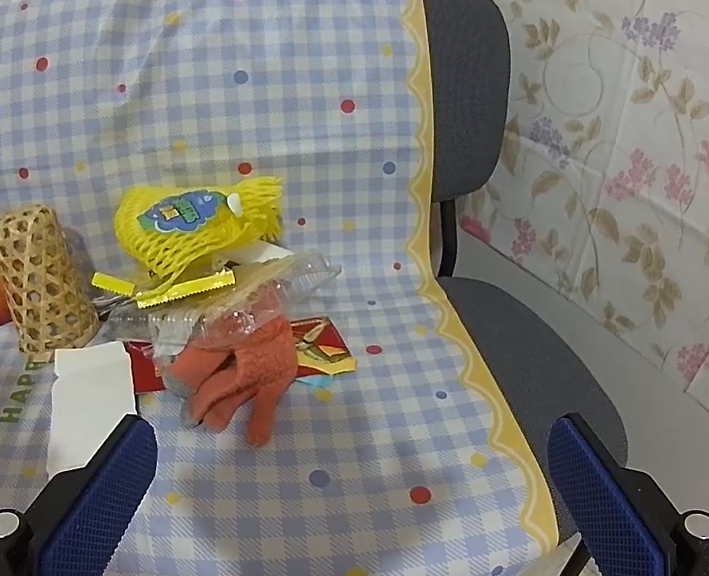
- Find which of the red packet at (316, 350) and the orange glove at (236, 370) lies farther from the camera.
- The red packet is farther.
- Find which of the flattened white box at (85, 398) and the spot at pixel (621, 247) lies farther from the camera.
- The spot at pixel (621, 247) is farther.
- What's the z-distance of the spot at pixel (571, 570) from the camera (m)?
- Approximately 0.407 m.
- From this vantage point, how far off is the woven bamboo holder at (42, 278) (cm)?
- Its depth is about 37.5 cm.
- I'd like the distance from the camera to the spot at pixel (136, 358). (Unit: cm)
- About 41.0 cm.
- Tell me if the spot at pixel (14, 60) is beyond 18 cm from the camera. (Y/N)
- Y
